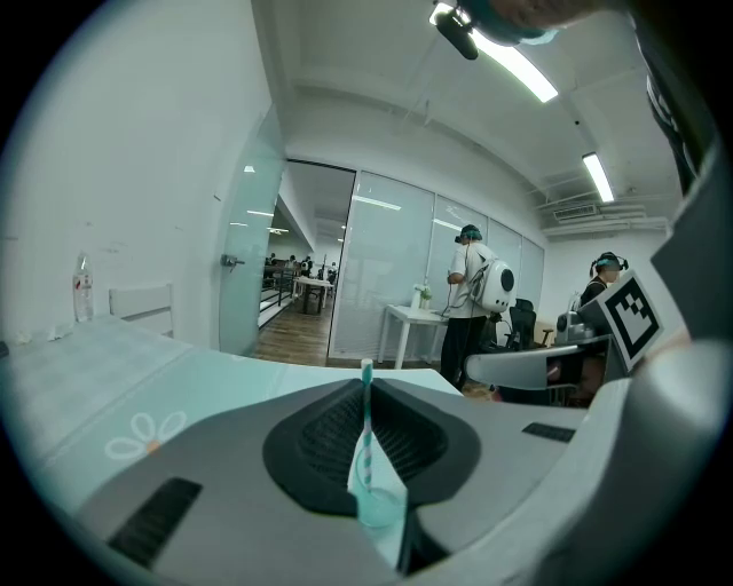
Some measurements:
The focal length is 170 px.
Question: From where this photo was taken, how far away is the spot at column 356, row 310? (in feet)
Answer: 6 ft

Question: For the spot at column 451, row 230 and the spot at column 330, row 264, whose distance to the camera is larger?
(1) the spot at column 451, row 230
(2) the spot at column 330, row 264
Answer: 2

Question: What's the range from the camera to the spot at column 380, row 321?
(1) 7 ft
(2) 12 ft
(3) 2 ft
(4) 4 ft
Answer: 1

Question: So how far is the spot at column 380, row 321 from the spot at column 356, row 310? (in feet)
Answer: 1 ft

